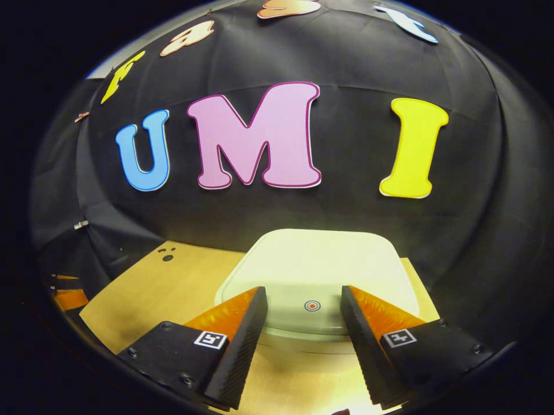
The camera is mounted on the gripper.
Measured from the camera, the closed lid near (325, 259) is 8.4 inches away.
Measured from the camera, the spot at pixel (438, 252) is 16.7 inches away.
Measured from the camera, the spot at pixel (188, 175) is 20.3 inches away.
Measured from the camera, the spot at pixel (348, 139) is 14.2 inches away.
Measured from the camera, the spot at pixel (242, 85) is 13.9 inches away.
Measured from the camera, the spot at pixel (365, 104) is 12.1 inches away.
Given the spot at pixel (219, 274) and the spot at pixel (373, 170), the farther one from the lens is the spot at pixel (219, 274).
